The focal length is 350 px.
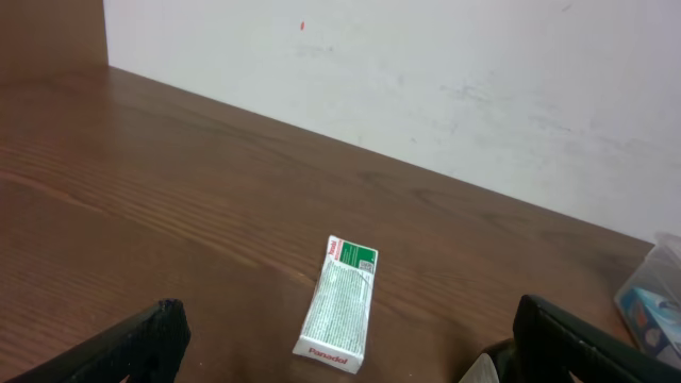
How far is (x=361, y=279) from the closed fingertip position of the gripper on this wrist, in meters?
0.212

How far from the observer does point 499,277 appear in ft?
1.339

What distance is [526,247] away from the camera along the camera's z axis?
48.1 cm

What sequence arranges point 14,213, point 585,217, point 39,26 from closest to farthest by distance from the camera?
point 14,213
point 39,26
point 585,217

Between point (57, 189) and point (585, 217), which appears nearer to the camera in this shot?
point (57, 189)

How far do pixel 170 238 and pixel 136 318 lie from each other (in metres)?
0.277

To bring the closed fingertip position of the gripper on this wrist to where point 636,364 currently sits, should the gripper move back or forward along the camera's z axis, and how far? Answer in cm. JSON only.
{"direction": "back", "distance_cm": 3.6}

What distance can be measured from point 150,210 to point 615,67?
629mm

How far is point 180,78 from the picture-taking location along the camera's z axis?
24.83 inches

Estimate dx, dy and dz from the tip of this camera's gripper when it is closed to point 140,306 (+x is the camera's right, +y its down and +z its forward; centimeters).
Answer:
(-15.5, 5.4, 16.7)

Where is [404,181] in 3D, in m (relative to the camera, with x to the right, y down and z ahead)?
(0.097, -0.018, 0.553)

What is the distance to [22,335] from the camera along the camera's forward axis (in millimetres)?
224

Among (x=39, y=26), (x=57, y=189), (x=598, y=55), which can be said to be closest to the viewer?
(x=57, y=189)

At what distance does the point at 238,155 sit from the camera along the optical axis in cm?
48.9

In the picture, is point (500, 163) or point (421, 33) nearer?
point (421, 33)

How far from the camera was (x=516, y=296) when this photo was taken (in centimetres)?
38.8

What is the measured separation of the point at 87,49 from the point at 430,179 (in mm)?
631

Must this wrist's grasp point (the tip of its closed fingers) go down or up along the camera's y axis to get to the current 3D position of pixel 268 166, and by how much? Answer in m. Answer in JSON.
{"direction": "up", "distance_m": 0.070}

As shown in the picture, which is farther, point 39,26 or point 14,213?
point 39,26

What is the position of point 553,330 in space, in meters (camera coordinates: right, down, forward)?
(0.048, 0.031, 0.077)

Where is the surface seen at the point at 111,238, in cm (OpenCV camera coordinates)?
(-21.0, 4.2, 30.8)

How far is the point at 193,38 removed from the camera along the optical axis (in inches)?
23.32

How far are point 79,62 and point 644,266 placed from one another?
88.2 centimetres

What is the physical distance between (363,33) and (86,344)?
1.794 feet

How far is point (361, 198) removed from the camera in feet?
1.570

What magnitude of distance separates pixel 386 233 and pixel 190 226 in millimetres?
221

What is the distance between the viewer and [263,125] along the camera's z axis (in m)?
0.596
